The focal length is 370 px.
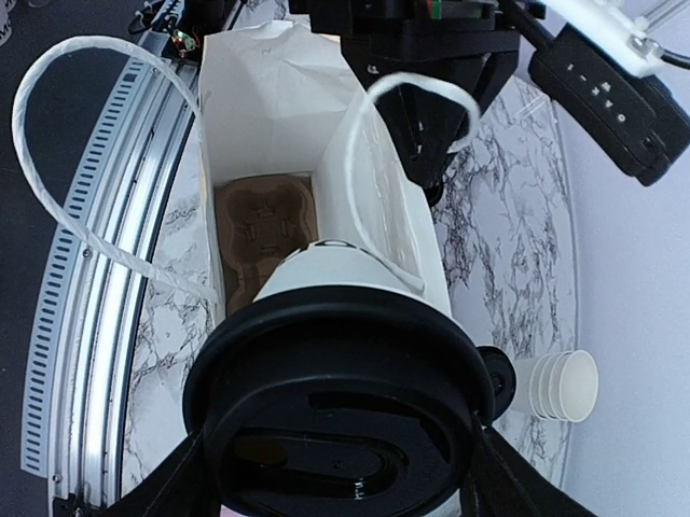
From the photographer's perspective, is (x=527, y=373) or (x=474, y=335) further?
(x=474, y=335)

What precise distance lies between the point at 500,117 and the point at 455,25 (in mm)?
648

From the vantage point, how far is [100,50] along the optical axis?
42.2cm

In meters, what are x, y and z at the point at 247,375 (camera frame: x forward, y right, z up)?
(0.077, -0.019, -0.026)

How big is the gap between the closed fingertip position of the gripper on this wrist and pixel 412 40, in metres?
0.12

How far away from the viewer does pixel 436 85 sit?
0.13 metres

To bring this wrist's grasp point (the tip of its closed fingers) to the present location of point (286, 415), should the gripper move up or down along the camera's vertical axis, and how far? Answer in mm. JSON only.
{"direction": "up", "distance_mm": 17}

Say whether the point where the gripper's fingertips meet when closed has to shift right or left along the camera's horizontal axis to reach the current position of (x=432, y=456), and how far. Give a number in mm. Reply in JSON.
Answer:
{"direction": "right", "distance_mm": 22}

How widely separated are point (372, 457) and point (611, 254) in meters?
0.71

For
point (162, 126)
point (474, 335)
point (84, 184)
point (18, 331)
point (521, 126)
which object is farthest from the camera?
point (521, 126)

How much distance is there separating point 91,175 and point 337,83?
0.33m

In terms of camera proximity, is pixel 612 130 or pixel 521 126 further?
pixel 521 126

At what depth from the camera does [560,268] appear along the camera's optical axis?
608 millimetres

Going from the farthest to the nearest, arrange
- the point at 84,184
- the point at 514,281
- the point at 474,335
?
the point at 514,281
the point at 474,335
the point at 84,184

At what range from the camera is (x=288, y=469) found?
0.08 metres

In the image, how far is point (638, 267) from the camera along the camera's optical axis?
0.51 metres

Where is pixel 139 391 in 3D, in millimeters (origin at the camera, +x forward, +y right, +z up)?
(355, -218, -150)

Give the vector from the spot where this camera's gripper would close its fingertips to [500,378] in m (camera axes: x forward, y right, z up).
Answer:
(0.271, 0.179, -0.082)

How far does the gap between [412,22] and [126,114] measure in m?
0.46

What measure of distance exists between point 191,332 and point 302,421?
1.157 feet

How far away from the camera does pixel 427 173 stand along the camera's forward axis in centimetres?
17.5

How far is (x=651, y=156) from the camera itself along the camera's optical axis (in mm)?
73

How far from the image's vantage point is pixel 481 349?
377mm

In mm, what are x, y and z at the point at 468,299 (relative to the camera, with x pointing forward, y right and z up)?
(520, 194, -64)

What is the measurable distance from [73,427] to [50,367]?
7.3 cm

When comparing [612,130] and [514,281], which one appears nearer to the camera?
[612,130]

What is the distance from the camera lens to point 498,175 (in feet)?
1.98
